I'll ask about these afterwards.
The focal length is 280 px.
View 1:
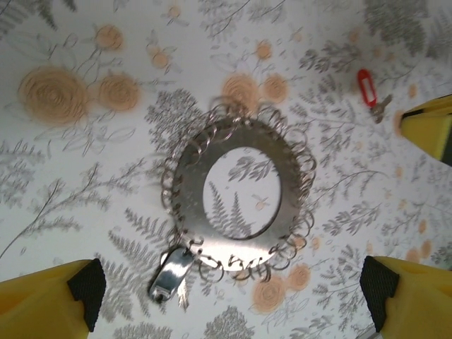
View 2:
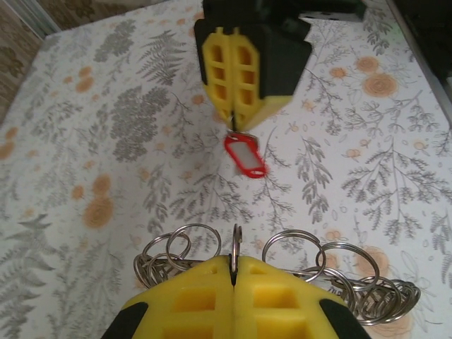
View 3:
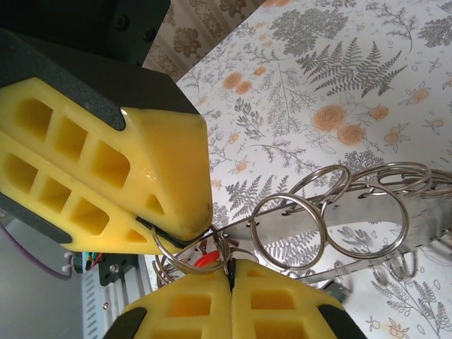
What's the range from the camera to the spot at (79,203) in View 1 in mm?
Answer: Looks like 193 mm.
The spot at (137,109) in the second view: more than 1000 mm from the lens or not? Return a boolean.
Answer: false
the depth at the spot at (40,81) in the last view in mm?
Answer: Looks like 67 mm.
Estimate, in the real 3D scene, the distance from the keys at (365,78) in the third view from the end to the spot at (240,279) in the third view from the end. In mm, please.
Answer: Close to 279 mm.
